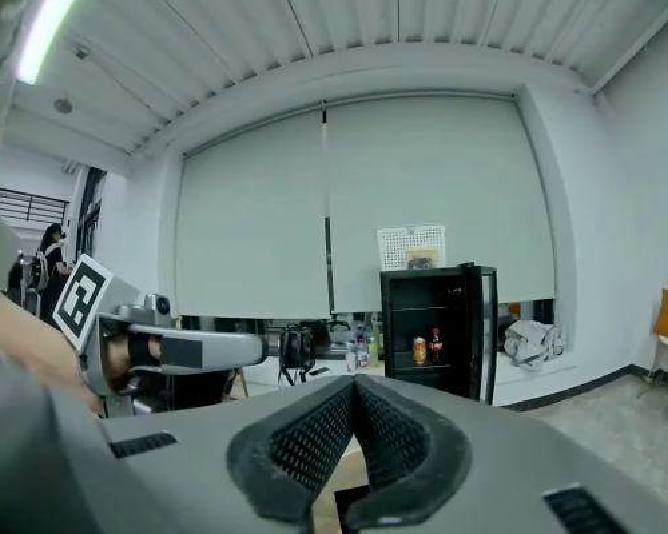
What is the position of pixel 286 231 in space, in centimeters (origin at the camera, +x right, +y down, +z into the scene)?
(-38.2, -28.4, 160.4)

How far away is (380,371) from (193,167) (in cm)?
280.8

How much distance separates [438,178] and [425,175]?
0.102 meters

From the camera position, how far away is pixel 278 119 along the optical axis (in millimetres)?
1695

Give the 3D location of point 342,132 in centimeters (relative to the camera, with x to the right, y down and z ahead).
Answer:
(5.5, -113.5, 153.6)

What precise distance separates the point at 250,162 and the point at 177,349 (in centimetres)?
205.9

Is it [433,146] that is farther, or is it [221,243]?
[221,243]

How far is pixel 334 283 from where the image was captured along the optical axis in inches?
58.24

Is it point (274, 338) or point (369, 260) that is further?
point (274, 338)

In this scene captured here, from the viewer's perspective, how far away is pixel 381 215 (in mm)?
1415

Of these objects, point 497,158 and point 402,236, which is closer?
point 402,236

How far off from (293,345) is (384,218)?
115.2 cm

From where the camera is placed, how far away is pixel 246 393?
120.8cm

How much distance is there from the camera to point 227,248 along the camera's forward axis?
1755 mm

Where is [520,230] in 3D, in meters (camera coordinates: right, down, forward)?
(1.360, -0.287, 1.124)

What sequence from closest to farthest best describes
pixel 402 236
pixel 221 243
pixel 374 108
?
pixel 402 236
pixel 374 108
pixel 221 243

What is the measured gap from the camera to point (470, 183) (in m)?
1.245

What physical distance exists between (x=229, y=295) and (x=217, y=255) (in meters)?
0.399

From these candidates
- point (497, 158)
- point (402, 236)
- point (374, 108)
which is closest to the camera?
point (402, 236)

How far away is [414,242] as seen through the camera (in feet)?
2.937

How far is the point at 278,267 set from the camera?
1605mm

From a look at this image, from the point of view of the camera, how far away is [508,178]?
3.810 feet

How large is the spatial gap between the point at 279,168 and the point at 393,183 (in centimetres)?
97.7
